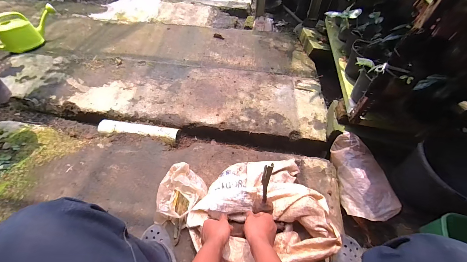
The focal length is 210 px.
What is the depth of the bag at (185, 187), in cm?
76.2
